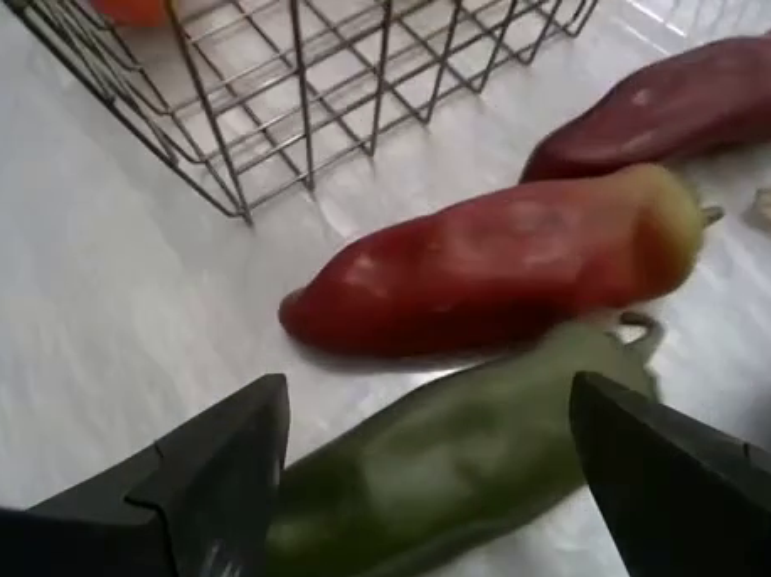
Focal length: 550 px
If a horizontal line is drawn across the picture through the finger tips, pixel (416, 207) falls above it.
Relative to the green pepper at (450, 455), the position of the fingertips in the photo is higher.
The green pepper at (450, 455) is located 0.03 m from the end effector's fingertips.
